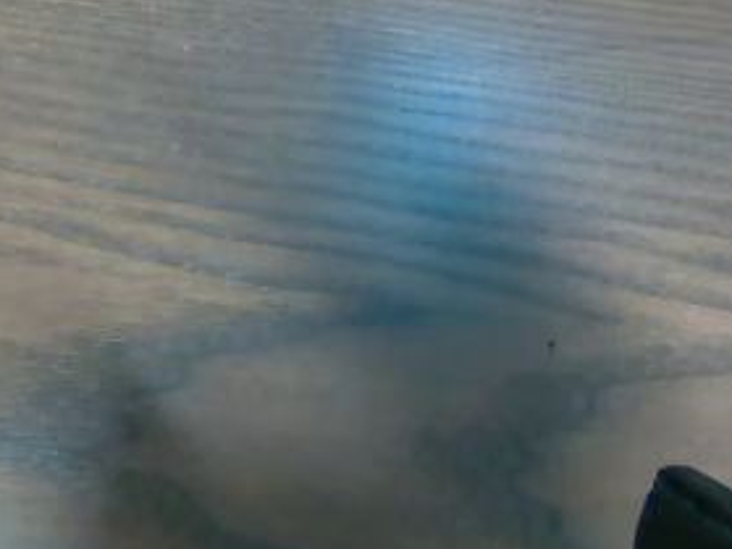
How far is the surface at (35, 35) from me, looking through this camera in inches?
8.5

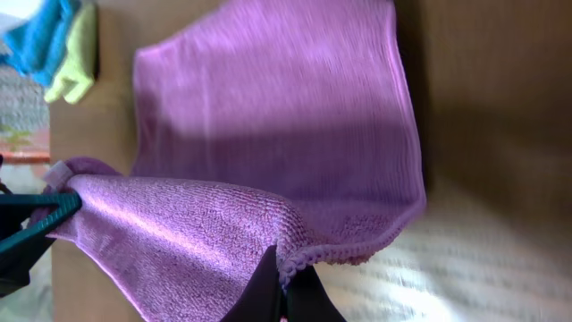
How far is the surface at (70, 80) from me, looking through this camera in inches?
18.2

